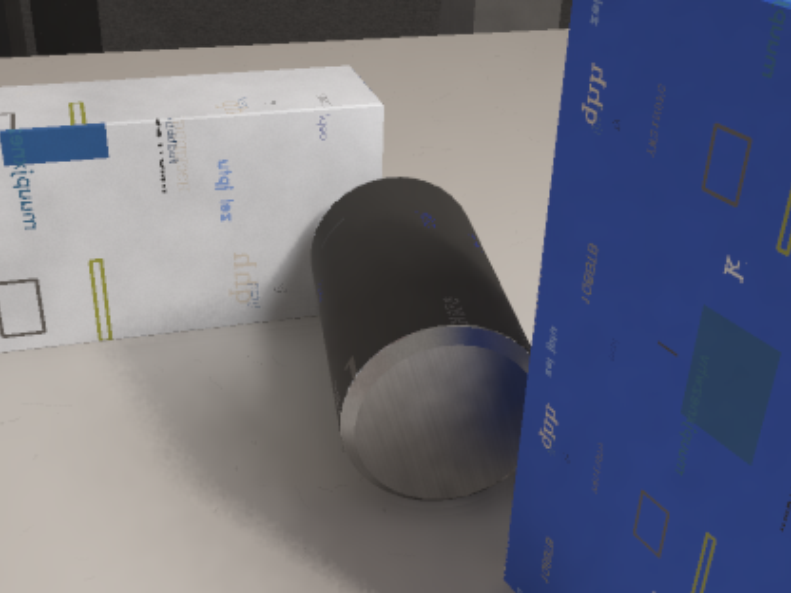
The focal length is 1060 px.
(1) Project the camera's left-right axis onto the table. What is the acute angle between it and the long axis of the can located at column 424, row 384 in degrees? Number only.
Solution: 82
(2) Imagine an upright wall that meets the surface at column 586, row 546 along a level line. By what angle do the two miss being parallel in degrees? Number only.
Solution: 0
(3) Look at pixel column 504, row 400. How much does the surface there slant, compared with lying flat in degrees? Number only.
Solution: 90
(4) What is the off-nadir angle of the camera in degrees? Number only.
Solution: 61
